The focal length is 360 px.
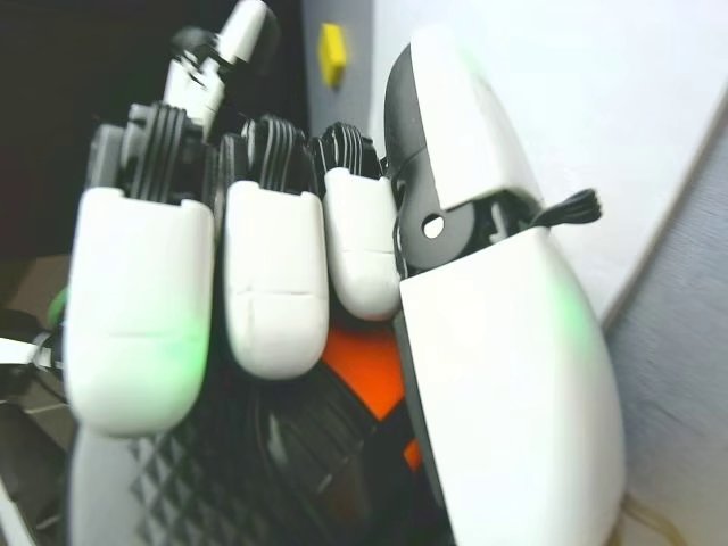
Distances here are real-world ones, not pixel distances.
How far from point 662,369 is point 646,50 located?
11.9cm

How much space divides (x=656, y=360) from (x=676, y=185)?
0.068 meters

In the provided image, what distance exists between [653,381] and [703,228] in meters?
0.065

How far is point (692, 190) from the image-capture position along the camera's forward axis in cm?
11.6

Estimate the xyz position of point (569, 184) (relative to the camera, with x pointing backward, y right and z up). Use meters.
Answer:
(-0.161, 0.092, 0.049)

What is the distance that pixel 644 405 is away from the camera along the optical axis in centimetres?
15.0

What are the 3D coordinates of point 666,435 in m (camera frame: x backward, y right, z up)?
(-0.143, 0.125, -0.059)

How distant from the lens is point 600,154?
0.472 ft

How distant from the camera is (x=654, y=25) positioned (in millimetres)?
114

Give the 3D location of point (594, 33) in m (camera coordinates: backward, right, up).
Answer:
(-0.135, 0.090, 0.102)

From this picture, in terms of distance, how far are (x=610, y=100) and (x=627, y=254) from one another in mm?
61

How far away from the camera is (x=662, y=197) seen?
0.125m

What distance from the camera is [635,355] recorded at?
150mm

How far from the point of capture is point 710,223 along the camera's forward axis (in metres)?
0.114

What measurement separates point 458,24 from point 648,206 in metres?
0.157

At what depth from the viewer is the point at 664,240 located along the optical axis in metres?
0.128

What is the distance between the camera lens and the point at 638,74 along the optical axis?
123 mm

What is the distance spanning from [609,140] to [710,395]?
0.103 meters
